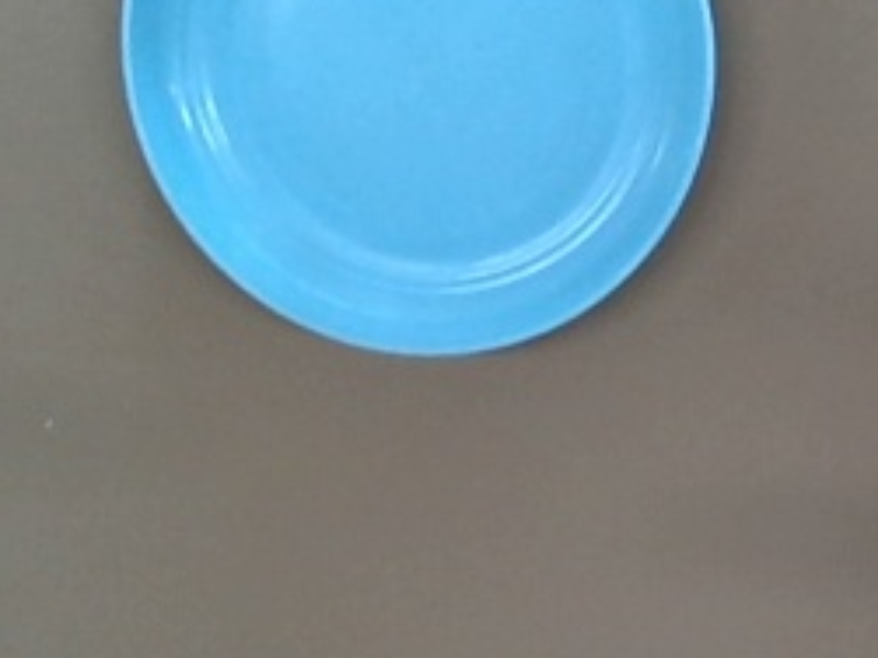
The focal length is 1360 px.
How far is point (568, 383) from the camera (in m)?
0.51
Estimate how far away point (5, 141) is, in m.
0.49
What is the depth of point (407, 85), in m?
0.47
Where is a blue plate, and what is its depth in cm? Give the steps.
Location: (425, 50)
Edges: (127, 50), (711, 50)
Span in the image = 711 − 127 = 584 px
Actual span ≈ 19.8 cm
Depth = focal length × actual span ÷ span in the image = 1360 × 19.8 ÷ 584 = 46.1 cm
